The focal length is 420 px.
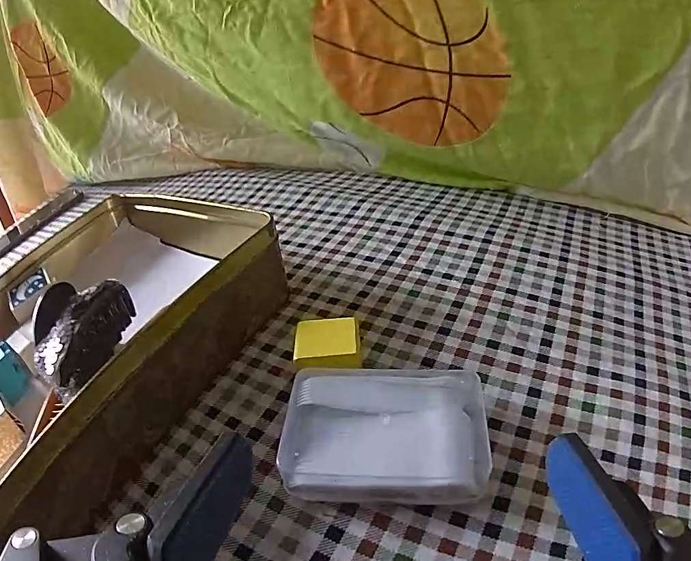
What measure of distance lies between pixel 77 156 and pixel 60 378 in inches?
18.16

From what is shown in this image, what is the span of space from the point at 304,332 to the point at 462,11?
245mm

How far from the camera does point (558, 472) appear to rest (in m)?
0.088

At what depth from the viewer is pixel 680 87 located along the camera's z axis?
206 mm

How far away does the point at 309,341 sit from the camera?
186mm

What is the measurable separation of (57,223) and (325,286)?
0.412m

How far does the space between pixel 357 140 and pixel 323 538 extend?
0.311 meters

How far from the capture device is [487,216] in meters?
0.317

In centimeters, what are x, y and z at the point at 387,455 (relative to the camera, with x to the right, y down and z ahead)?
(1.5, 6.5, 14.5)

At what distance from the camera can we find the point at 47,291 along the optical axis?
0.609ft

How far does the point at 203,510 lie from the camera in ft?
0.250

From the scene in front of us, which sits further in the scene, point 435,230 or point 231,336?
point 435,230

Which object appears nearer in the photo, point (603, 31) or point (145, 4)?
point (603, 31)

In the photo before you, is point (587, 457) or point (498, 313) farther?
point (498, 313)

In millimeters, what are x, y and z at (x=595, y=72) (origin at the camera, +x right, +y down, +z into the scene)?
(169, -154, 233)

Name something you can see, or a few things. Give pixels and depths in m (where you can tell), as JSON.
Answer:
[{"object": "gold tin tray", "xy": [203, 344], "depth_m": 0.198}, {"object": "clear plastic box", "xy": [387, 440]}, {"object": "yellow cube", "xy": [327, 341], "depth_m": 0.184}]

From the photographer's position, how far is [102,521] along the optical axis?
0.143m

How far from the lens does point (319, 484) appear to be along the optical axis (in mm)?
141
